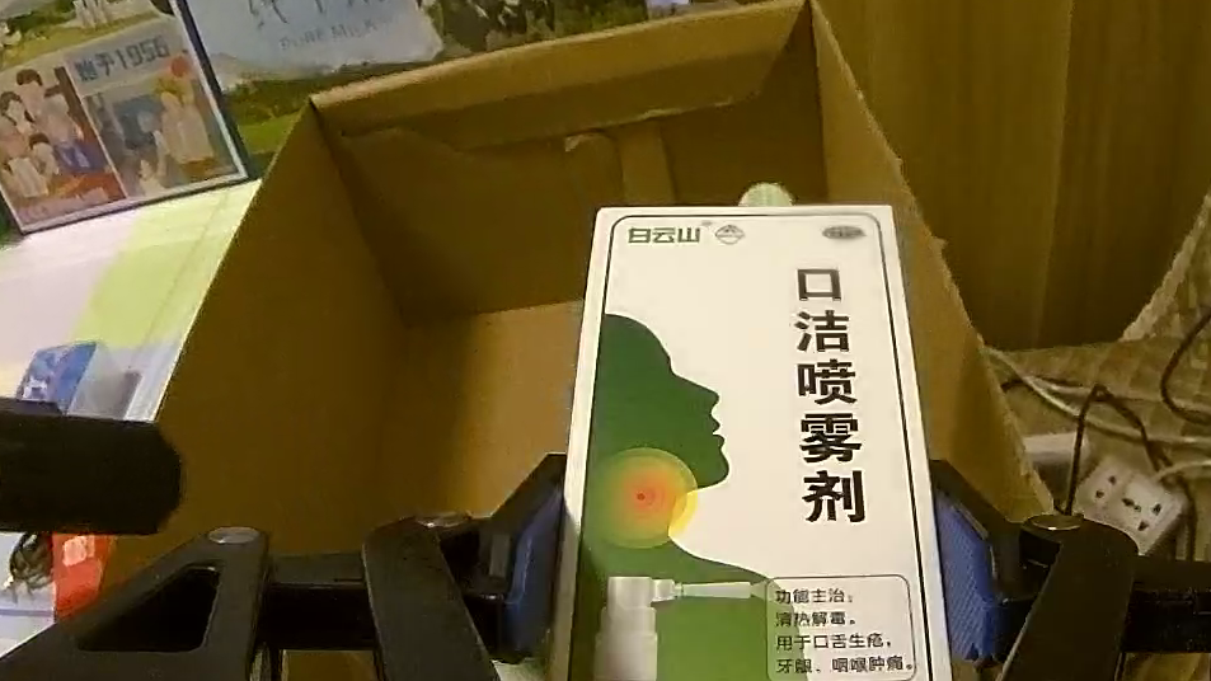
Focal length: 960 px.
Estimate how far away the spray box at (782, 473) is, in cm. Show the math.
Physical size ≈ 5.1 cm
Edge pixels: (565, 472), (929, 474)
Size in pixels = sqrt((929 - 565)^2 + (474 - 472)^2) = 364 px
Distance from the camera = focal length * physical size / size in pixels = 960 * 5.1 / 364 = 13.5 cm
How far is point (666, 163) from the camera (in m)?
0.394
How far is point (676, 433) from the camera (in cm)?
13.3
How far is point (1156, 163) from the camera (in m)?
0.838
